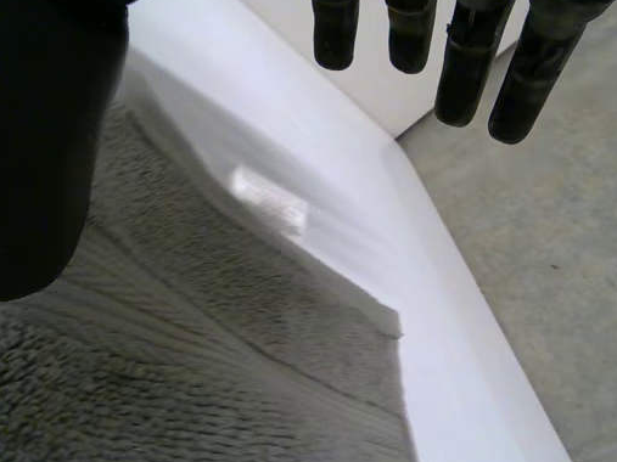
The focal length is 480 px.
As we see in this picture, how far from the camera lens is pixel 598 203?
607 millimetres

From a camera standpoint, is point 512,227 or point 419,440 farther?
point 512,227

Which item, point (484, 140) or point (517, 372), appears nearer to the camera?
point (517, 372)

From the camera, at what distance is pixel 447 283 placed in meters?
0.56

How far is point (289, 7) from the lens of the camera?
634 mm

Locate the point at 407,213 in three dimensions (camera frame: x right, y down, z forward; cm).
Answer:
(12.6, -2.2, 61.2)

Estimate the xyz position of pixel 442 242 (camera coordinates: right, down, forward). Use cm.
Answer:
(18.7, 1.6, 66.8)

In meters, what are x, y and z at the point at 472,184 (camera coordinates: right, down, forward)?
(0.256, -0.073, 0.743)

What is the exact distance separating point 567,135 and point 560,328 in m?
0.27

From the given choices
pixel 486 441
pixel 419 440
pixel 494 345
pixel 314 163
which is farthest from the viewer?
pixel 494 345

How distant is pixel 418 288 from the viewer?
462 mm

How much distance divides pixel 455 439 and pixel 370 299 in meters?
0.12

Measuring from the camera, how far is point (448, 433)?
328 mm

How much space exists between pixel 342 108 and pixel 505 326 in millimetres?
374

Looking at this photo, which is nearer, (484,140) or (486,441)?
(486,441)

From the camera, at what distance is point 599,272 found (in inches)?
22.69

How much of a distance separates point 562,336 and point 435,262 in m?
0.19

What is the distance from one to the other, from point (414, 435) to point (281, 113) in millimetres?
316

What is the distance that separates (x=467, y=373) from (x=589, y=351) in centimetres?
22.3

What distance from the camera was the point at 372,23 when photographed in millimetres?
684

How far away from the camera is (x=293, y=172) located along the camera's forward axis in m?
0.40

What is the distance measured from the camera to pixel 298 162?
425 millimetres

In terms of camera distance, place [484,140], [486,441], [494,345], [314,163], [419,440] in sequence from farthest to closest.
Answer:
[484,140]
[494,345]
[314,163]
[486,441]
[419,440]
